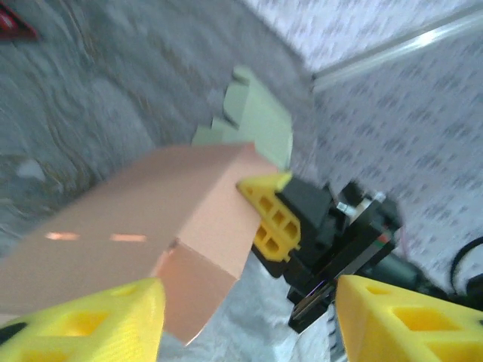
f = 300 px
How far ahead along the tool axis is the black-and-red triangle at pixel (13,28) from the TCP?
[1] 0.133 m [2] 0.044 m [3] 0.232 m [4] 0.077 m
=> 3
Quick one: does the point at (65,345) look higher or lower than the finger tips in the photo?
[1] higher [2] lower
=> 2
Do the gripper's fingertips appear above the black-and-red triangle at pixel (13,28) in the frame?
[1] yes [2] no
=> 2
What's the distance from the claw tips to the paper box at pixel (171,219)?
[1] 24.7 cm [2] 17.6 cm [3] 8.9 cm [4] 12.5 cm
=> 3
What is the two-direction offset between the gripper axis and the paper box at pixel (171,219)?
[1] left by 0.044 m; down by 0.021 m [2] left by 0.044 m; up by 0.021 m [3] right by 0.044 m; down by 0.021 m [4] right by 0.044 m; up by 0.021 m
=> 1
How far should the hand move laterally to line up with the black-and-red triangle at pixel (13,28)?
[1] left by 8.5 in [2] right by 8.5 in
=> 1
